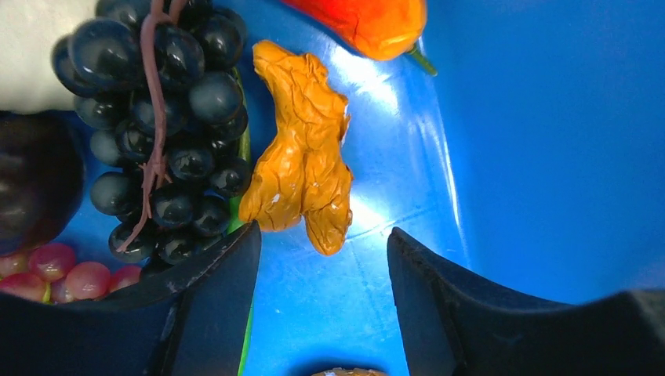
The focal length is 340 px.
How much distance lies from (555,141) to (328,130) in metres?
0.082

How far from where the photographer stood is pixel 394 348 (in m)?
0.223

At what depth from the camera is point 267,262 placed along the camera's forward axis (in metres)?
0.190

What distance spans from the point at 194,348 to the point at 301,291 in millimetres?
122

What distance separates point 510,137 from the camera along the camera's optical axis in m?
0.128

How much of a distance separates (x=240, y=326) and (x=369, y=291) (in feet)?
0.329

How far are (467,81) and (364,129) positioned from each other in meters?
0.050

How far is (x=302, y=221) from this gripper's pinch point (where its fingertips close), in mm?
35

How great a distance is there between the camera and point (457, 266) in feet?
0.320

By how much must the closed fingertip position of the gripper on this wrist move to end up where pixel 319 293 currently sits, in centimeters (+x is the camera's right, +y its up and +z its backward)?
(-0.2, -4.2, -5.2)

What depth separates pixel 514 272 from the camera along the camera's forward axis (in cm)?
16.3

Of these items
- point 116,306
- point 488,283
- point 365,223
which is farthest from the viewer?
point 365,223

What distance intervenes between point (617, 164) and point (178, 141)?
139 mm

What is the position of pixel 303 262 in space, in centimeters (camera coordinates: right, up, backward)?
(-1.3, -4.1, -19.2)

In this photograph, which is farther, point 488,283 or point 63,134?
point 63,134

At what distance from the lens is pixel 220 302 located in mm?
100

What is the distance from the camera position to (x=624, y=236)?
9.6cm

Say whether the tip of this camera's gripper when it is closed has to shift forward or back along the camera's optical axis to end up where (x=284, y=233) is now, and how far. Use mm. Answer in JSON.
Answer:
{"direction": "forward", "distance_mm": 35}

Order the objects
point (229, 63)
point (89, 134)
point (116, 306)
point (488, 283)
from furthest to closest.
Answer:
1. point (89, 134)
2. point (229, 63)
3. point (488, 283)
4. point (116, 306)

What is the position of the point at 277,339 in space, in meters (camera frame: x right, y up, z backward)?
(-0.030, -0.093, -0.212)

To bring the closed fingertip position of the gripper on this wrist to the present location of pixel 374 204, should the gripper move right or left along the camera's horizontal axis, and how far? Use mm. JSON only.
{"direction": "right", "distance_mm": 28}

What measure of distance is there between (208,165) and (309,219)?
2.04 inches

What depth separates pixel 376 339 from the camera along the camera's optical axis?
219mm

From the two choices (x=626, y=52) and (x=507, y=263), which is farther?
(x=507, y=263)

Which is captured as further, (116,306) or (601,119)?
(601,119)

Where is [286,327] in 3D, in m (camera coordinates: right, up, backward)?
(-0.025, -0.084, -0.209)

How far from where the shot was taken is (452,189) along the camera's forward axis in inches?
7.12
